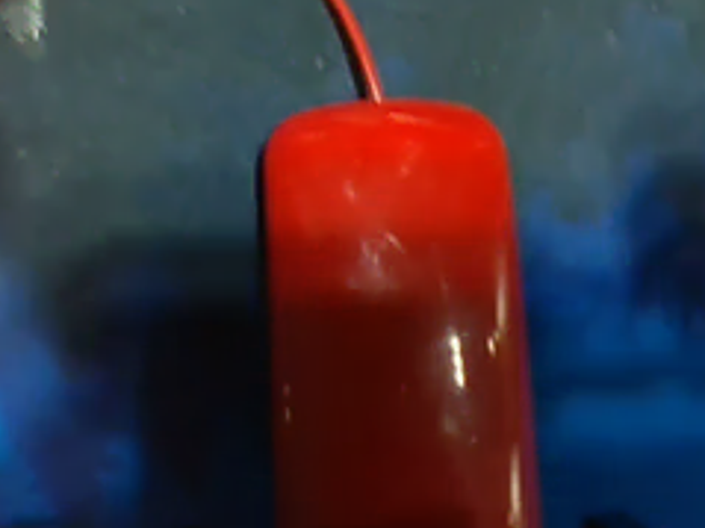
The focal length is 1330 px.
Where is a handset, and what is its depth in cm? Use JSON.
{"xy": [393, 379], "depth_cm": 23.6}
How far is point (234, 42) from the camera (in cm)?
26.0
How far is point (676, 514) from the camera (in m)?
0.276
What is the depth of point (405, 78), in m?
0.264
